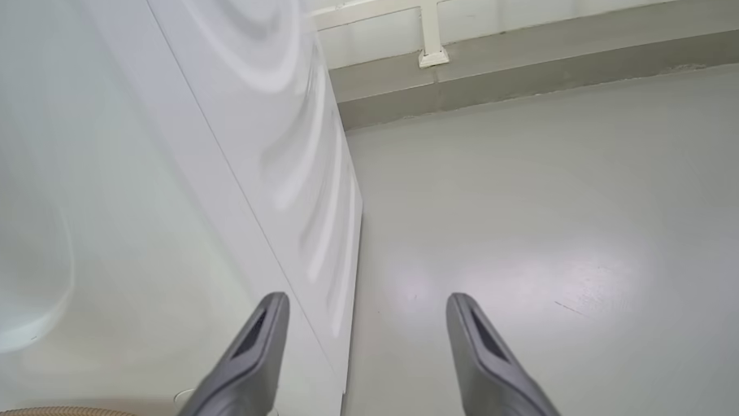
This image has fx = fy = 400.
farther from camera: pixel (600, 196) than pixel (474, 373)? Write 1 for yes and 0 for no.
1

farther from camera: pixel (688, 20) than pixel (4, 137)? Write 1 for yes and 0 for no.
1

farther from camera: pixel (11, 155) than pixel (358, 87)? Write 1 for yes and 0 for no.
0

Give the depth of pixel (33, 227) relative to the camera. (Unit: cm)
About 27 cm

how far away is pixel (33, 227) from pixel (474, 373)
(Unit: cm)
About 33 cm

